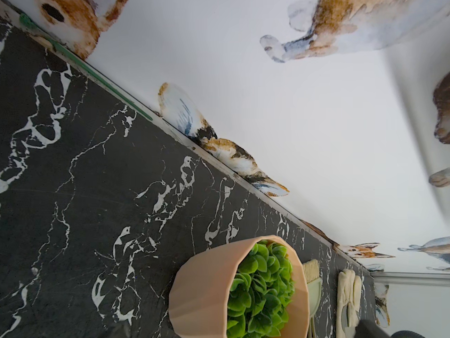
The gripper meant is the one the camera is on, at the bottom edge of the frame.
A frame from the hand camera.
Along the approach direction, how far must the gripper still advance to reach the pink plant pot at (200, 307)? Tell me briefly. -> Estimated 8.6 cm.
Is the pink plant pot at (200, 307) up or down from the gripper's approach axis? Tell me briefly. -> Go down.
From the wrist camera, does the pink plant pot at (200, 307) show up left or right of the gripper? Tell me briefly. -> Hmm, left.
